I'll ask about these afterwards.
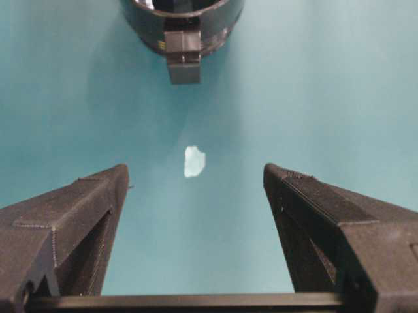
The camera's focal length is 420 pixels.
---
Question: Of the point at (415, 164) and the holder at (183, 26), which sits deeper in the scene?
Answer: The point at (415, 164)

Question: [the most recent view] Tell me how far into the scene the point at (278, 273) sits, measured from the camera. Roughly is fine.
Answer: Around 24 cm

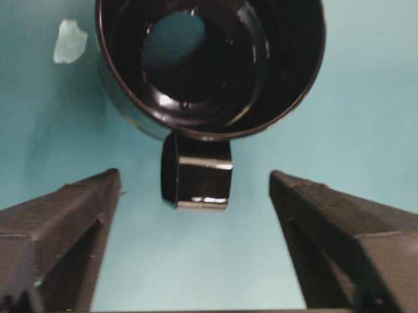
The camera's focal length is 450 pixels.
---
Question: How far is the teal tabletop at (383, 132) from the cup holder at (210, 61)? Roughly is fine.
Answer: Around 9 cm

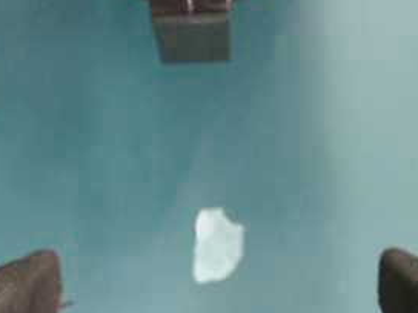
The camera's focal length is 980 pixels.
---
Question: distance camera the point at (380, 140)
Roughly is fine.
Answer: Around 24 cm

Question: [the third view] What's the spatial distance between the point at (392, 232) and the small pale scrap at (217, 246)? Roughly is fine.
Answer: Around 4 cm

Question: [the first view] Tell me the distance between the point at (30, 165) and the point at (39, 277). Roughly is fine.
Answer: Around 17 cm

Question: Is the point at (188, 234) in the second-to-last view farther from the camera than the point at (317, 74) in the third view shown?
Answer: No

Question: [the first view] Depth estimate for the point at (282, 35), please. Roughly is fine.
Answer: Around 25 cm

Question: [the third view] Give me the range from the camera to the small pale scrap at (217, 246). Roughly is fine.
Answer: Around 24 cm

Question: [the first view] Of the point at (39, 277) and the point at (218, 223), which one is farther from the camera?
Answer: The point at (218, 223)

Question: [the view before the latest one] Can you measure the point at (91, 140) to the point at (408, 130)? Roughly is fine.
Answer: Around 15 cm

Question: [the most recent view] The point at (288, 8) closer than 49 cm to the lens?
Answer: Yes

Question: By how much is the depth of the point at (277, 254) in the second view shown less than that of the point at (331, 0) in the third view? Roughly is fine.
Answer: 5 cm

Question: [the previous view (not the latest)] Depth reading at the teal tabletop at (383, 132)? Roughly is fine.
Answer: Around 22 cm

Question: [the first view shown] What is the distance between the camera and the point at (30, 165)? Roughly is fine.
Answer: Around 24 cm

